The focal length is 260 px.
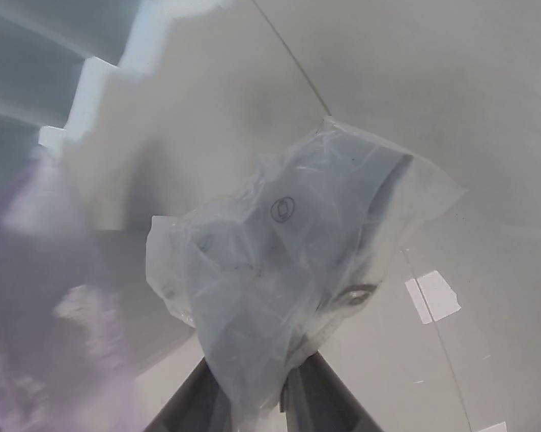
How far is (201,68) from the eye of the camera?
12.70 inches

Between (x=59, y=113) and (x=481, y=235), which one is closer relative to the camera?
(x=481, y=235)

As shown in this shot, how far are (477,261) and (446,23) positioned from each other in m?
0.237

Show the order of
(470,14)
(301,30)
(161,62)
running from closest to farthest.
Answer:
1. (470,14)
2. (301,30)
3. (161,62)

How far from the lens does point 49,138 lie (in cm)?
50.0

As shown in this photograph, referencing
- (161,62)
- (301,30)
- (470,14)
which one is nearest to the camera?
(470,14)

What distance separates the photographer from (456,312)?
0.659 ft

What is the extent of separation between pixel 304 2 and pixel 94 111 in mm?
408

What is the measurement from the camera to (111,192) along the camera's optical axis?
0.395m

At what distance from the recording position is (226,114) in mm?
311

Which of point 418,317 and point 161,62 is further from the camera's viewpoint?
point 161,62

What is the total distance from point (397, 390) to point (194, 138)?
0.374m

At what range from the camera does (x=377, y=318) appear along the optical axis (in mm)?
232

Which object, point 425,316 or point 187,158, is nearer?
point 425,316

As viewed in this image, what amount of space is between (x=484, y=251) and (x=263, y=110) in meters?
0.267

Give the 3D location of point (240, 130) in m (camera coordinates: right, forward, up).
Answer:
(-0.035, 0.304, 0.102)

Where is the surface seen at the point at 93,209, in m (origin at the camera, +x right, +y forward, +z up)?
(-0.318, 0.420, 0.009)

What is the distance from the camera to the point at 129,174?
378 mm

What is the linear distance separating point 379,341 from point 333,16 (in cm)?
35.3

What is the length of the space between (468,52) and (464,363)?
297 mm

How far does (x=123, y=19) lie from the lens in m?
0.320

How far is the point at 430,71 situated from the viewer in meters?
0.214

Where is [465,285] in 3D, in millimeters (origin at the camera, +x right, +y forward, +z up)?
(171, 198, -63)
